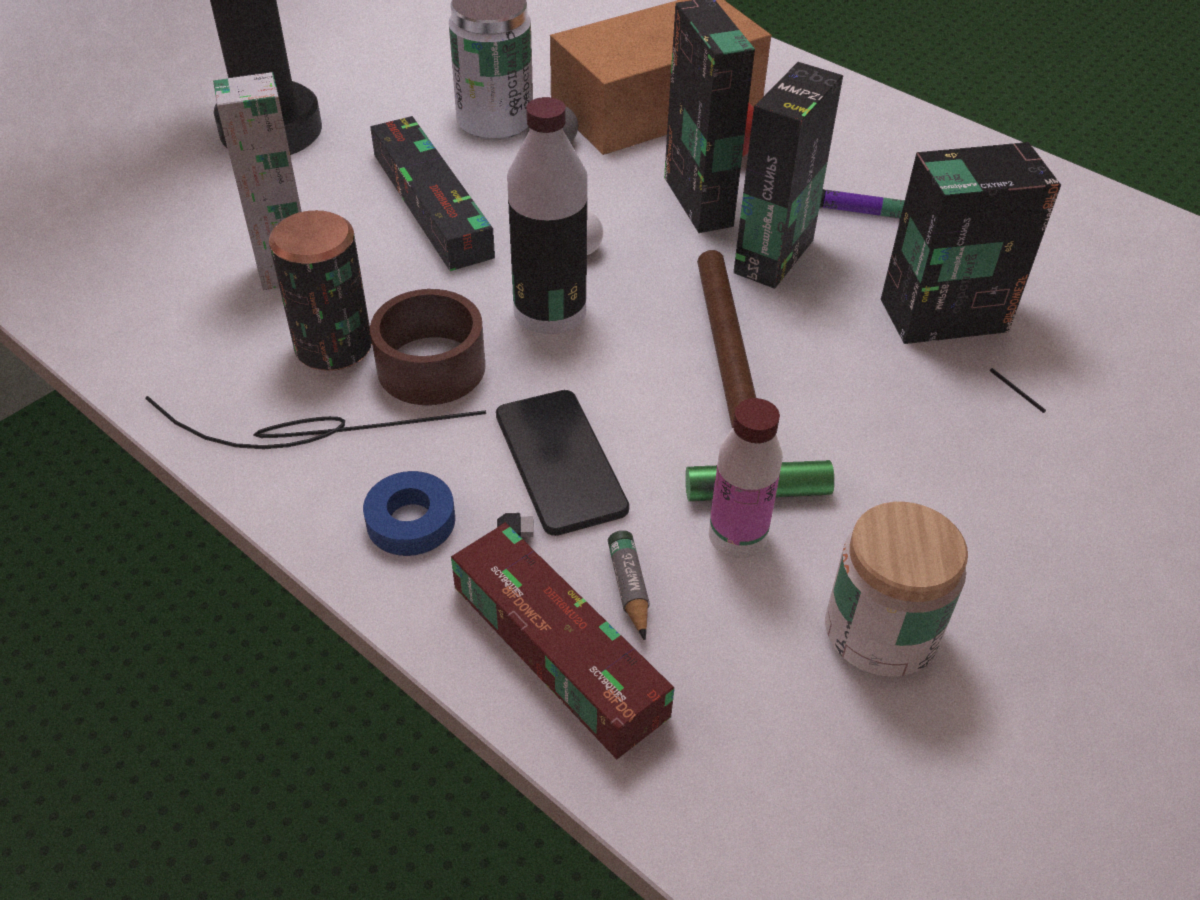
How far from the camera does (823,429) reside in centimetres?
96.2

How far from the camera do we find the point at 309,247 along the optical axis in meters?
0.917

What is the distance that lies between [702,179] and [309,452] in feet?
1.444

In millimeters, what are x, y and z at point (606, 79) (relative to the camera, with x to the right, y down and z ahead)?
(6, -366, 1170)

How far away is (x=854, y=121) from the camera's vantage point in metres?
1.277

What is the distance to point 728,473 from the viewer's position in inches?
32.02

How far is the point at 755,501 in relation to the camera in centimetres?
82.4

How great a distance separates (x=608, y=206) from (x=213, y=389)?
16.58 inches

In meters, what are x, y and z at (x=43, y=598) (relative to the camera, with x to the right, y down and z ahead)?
(-0.792, 0.211, 1.685)

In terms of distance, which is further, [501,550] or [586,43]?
[586,43]

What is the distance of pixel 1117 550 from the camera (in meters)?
0.881

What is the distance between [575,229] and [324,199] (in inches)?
12.93

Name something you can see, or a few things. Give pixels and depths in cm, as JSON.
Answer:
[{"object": "jar", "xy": [896, 588], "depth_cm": 73.4}]

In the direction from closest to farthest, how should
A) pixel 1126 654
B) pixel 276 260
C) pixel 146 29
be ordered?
pixel 1126 654 → pixel 276 260 → pixel 146 29

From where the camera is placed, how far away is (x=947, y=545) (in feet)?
2.474

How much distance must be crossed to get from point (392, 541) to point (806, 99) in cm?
49.3

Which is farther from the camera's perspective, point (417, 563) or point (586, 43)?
point (586, 43)

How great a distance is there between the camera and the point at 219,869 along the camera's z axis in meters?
1.421
